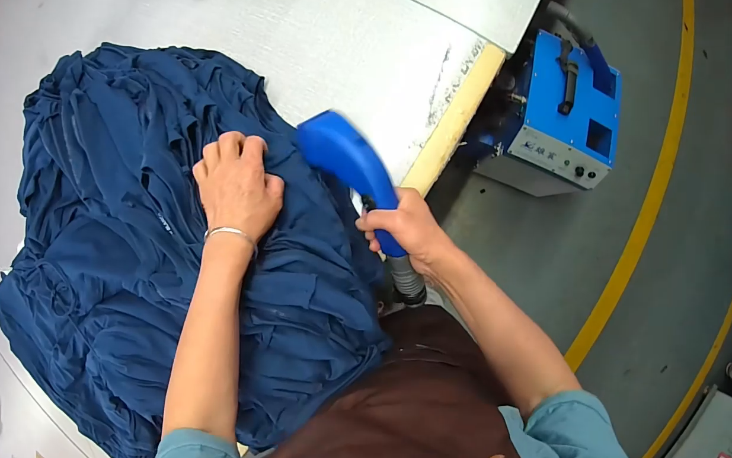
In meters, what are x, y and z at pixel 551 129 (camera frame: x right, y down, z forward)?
(0.439, -0.230, 0.751)

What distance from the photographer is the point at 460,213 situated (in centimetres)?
127.0

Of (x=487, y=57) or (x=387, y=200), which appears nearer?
(x=387, y=200)

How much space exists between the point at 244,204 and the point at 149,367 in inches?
10.46

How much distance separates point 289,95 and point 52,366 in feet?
2.256

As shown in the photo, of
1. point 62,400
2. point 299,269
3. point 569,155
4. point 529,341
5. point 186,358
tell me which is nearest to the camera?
point 186,358

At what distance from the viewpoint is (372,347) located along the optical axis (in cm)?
47.3

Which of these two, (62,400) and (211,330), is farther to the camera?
(62,400)

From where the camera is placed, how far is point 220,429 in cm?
30.5

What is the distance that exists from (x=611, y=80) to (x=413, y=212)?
2.549 feet

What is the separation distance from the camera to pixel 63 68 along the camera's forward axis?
432 millimetres

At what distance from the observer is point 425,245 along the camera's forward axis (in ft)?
1.292

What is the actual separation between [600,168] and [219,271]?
87.3 centimetres

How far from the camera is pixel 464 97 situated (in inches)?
19.68

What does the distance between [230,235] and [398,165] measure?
0.261 metres

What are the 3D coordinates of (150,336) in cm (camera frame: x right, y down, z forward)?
(-30.2, 15.2, 43.5)

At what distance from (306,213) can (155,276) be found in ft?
0.697

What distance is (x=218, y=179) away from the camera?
368 mm

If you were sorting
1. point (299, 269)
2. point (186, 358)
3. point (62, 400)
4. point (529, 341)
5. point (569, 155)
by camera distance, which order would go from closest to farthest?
point (186, 358) → point (529, 341) → point (299, 269) → point (62, 400) → point (569, 155)

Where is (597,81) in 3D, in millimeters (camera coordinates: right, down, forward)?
(604, -374, 737)

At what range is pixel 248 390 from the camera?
1.271 ft

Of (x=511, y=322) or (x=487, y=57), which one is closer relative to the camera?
(x=511, y=322)

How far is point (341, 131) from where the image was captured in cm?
39.9
